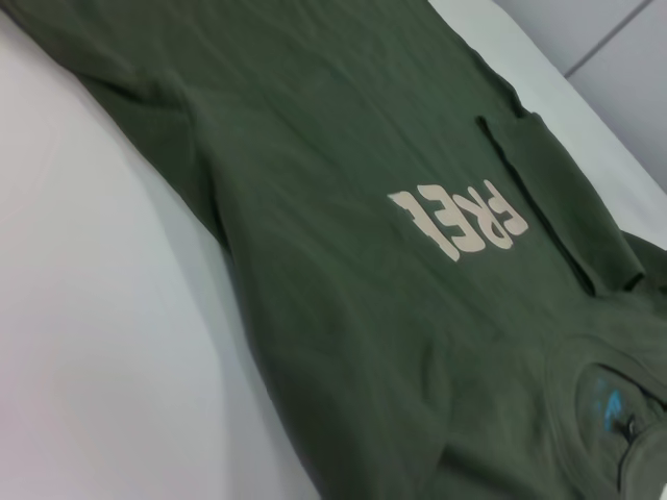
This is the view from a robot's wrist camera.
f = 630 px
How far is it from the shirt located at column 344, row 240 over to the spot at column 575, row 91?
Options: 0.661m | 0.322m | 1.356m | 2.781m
0.661m
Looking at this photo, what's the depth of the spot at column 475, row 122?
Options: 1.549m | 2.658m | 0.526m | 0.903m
0.526m
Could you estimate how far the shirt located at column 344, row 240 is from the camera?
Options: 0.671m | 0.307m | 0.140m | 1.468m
0.307m
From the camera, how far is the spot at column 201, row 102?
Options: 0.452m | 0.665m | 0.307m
0.307m
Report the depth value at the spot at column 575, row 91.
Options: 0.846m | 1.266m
0.846m
